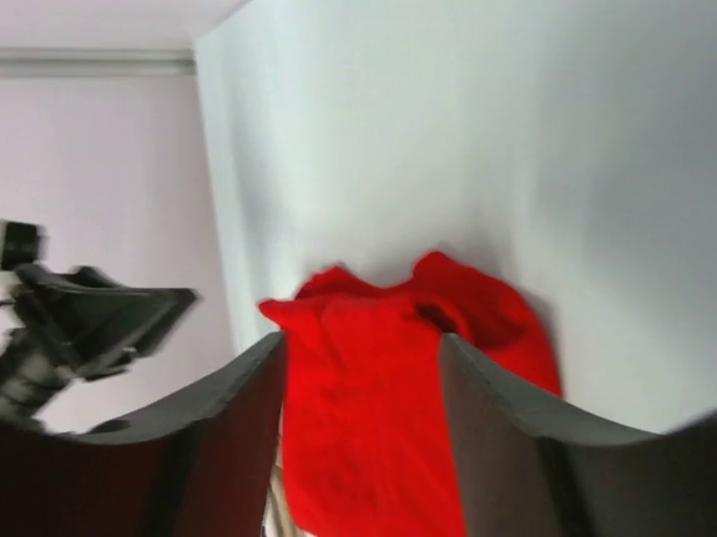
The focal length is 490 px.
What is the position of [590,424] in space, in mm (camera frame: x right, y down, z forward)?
(35, 24, 73)

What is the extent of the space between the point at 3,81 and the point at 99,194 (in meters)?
0.166

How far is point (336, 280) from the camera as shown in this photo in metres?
0.321

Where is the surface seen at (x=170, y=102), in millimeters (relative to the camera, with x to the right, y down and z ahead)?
(-266, -234, 690)

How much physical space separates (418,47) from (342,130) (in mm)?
80

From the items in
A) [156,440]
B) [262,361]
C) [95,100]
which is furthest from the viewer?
[95,100]

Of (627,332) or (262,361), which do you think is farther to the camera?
(627,332)

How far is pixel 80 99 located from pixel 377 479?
0.614 meters

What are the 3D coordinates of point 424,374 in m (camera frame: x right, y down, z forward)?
(0.031, 0.050, 0.230)

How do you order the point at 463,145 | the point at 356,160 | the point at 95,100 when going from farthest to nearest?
the point at 95,100 → the point at 356,160 → the point at 463,145

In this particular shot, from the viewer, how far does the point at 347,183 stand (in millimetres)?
284

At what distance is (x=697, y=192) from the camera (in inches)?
4.90

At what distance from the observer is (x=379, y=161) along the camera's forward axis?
0.250 m

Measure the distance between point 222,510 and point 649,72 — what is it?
146 millimetres

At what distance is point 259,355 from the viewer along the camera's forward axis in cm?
11.2

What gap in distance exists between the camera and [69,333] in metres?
0.367

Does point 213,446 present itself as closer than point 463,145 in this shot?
Yes

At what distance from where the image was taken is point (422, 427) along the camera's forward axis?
23.9 centimetres

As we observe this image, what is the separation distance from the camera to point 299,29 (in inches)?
11.68

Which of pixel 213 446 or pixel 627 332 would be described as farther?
pixel 627 332

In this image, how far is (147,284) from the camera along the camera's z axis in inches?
28.87

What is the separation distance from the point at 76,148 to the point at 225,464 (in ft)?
2.264

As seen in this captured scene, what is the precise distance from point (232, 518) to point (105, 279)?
35.7 centimetres
